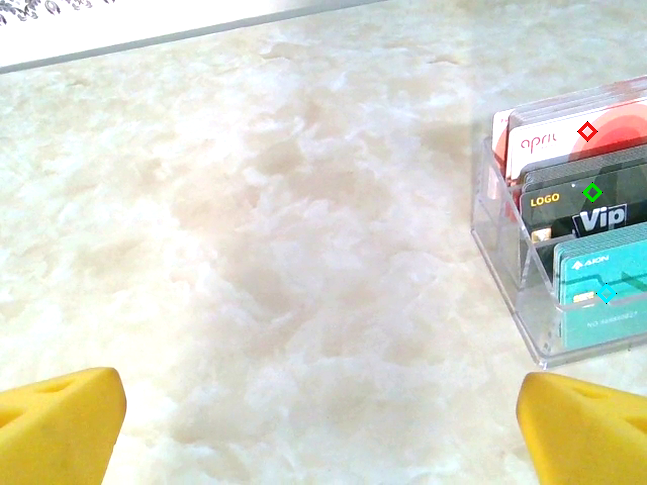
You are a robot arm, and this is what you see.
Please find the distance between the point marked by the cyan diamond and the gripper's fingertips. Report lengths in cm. 18.4
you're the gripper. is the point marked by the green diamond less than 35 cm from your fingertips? yep
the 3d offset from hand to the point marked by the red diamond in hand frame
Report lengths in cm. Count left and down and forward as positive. -13.9, -3.5, +14.3
